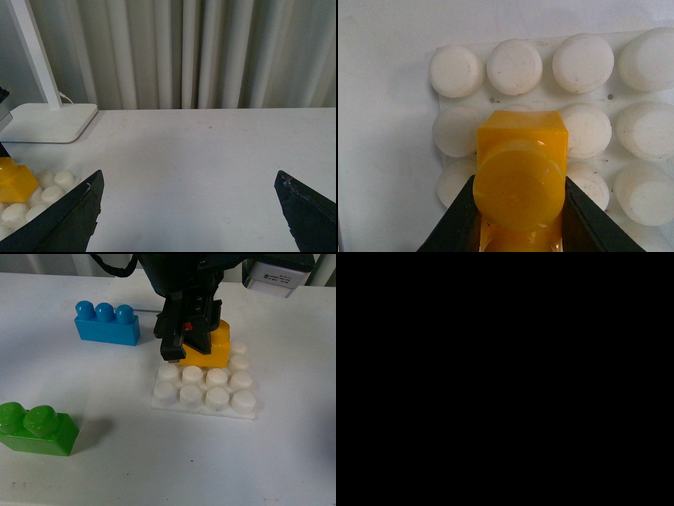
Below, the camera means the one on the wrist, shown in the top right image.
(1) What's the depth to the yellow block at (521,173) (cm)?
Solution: roughly 7.5 centimeters
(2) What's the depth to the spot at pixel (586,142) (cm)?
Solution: roughly 12.1 centimeters
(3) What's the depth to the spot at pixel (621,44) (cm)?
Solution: roughly 12.6 centimeters
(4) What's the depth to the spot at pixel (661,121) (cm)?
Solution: roughly 11.5 centimeters
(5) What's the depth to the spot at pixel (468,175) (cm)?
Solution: roughly 13.6 centimeters
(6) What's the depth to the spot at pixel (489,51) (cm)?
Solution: roughly 13.8 centimeters
